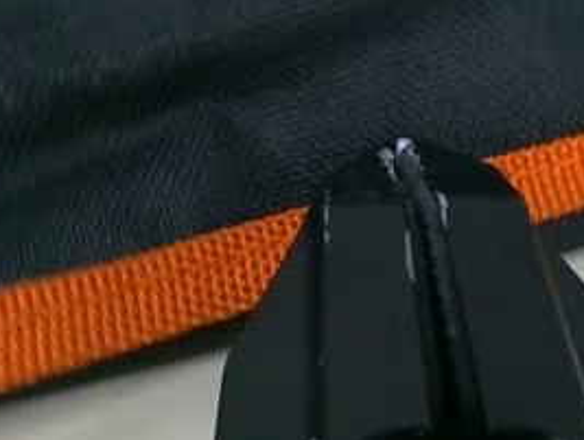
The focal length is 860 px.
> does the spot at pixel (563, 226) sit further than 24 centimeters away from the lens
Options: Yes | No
No
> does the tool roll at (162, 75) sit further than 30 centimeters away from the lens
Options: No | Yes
No
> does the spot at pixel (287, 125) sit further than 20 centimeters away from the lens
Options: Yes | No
No
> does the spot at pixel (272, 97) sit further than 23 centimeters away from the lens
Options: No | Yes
No
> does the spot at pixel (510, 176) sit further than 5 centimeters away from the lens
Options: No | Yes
Yes
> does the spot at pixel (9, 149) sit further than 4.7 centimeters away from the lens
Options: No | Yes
Yes
